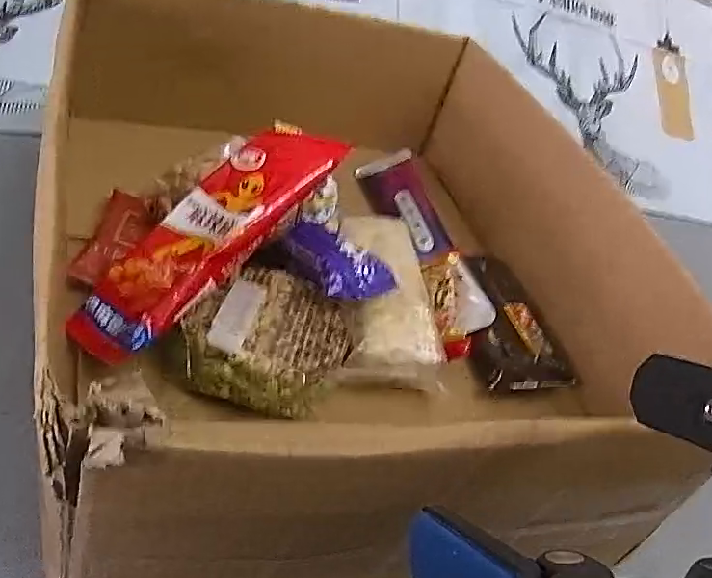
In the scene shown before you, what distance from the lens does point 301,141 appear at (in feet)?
1.083

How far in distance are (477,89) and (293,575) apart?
0.371m

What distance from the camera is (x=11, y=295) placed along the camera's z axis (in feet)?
1.153

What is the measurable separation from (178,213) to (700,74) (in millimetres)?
788

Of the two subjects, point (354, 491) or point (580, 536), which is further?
point (580, 536)

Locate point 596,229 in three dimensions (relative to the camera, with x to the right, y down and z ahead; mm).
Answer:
(136, -34, 384)

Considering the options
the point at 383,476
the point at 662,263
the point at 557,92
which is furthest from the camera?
the point at 557,92

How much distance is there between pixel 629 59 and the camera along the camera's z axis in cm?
78.4

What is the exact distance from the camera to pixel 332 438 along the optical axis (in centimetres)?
18.3

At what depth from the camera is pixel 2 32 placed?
53.4cm

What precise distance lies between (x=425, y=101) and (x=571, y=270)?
0.190 meters

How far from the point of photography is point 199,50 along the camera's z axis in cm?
44.7

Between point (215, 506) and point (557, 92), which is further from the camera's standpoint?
point (557, 92)

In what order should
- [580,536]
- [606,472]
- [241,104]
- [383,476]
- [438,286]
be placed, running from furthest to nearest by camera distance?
[241,104] > [438,286] > [580,536] > [606,472] > [383,476]

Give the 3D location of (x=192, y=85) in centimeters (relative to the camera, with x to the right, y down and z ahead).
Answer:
(-10.6, -13.9, 46.3)

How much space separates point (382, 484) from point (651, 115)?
739mm

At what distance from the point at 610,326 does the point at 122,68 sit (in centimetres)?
33.8

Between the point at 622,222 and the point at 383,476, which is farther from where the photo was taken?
the point at 622,222

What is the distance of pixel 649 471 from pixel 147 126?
0.380 m

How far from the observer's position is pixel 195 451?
0.165 m

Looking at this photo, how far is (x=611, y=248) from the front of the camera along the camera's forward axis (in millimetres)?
374

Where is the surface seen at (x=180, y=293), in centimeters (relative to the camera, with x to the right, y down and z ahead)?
(-7.1, 0.2, 28.3)

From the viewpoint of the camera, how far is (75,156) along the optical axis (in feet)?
1.374
